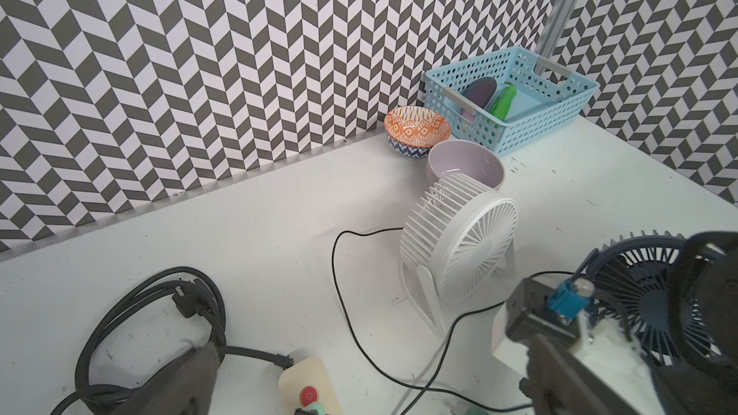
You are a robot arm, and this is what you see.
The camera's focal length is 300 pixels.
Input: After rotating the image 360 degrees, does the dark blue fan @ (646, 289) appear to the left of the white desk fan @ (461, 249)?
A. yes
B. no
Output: B. no
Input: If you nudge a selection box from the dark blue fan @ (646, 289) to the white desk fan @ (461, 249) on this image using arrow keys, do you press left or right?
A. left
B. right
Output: A. left
